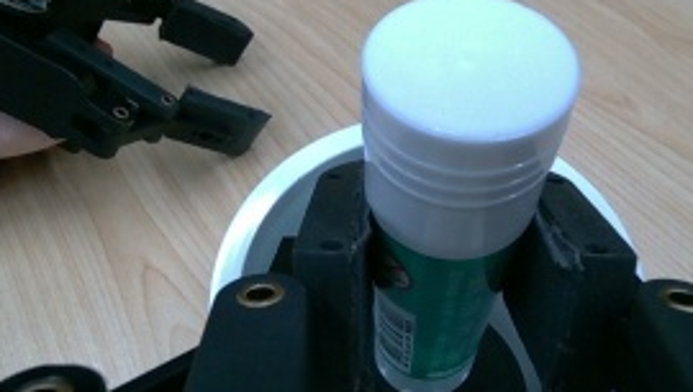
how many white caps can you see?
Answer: there is one white cap.
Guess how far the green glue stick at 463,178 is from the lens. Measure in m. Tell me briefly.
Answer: Roughly 0.064 m.
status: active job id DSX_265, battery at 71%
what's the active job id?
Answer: the active job id is DSX_265.
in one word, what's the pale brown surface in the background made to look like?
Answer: wood
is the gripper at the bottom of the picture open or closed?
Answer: closed around something
